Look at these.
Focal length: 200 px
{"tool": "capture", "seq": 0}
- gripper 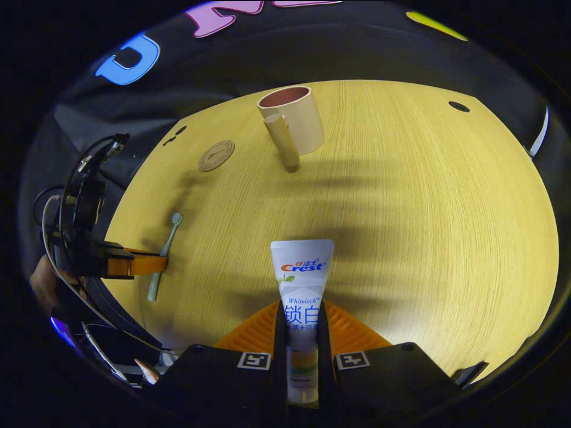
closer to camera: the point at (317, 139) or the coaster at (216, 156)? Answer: The point at (317, 139).
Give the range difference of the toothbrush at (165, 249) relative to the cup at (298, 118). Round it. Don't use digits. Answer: Three inches.
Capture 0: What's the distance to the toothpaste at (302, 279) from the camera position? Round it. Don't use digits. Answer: Five inches.
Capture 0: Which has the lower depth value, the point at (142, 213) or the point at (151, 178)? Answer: The point at (142, 213).
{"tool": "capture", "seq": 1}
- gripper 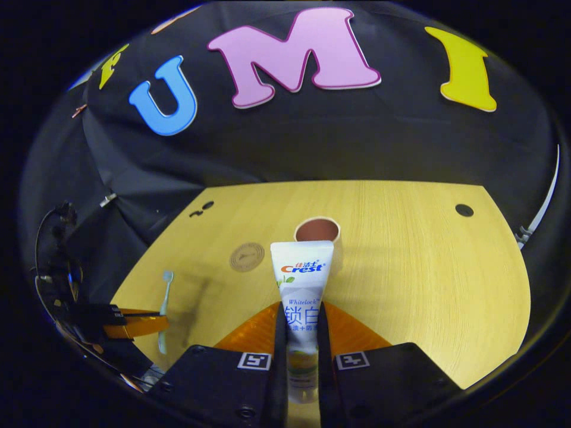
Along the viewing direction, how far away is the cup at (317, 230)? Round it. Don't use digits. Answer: Fourteen inches.
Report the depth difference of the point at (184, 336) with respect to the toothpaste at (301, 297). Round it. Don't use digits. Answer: Seven inches.
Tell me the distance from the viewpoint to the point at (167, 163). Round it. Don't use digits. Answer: Twenty-seven inches.
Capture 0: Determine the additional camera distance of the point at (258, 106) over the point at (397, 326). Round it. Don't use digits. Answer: Four inches.
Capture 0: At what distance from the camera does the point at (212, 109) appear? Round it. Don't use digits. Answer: Twenty-three inches.
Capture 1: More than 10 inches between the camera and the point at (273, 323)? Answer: No.
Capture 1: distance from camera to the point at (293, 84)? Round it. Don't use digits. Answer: Thirteen inches.
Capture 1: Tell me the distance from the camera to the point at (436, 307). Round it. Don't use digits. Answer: Eight inches.
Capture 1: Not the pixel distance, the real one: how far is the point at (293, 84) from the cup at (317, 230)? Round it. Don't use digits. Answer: Fifteen inches.
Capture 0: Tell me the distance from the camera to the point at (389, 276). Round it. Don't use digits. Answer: Six inches.
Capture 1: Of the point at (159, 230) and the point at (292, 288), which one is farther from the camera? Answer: The point at (159, 230).
